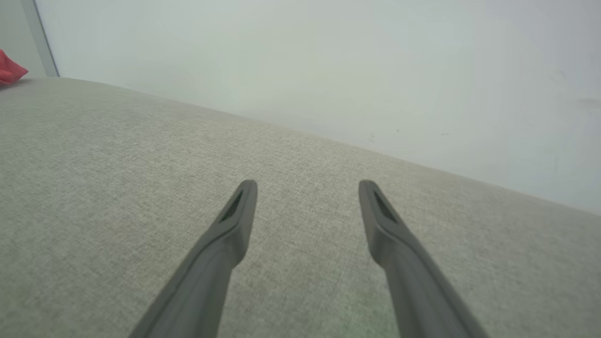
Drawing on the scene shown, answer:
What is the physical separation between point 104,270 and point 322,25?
433 millimetres

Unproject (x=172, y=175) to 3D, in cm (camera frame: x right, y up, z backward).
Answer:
(-9.1, -0.5, -18.4)

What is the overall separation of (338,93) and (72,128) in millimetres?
369

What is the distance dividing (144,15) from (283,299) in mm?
699

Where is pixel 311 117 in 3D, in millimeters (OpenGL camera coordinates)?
(21, 99, -499)

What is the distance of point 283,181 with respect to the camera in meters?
0.191

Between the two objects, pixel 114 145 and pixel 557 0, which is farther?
pixel 557 0

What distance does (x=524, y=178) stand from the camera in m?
0.384

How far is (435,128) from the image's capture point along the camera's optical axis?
412 mm

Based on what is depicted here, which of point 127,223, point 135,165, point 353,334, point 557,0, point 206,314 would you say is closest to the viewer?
point 206,314

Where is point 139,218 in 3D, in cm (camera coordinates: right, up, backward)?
(-9.0, -2.8, -14.4)

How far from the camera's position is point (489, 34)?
0.331m

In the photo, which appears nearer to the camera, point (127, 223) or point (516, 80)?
point (127, 223)

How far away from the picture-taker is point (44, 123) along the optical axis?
246 millimetres

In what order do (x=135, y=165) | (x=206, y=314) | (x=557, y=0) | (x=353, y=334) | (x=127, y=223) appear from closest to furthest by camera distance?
(x=206, y=314) < (x=353, y=334) < (x=127, y=223) < (x=135, y=165) < (x=557, y=0)

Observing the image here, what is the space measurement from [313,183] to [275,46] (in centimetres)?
36.7

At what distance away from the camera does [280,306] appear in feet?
0.348

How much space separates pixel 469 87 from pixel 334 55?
21.2 cm

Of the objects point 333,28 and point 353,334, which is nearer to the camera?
point 353,334

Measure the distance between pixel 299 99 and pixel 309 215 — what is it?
372mm

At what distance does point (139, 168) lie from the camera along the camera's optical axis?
0.618 feet

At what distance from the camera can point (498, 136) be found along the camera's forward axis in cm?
37.6

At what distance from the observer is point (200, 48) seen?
54.3 centimetres
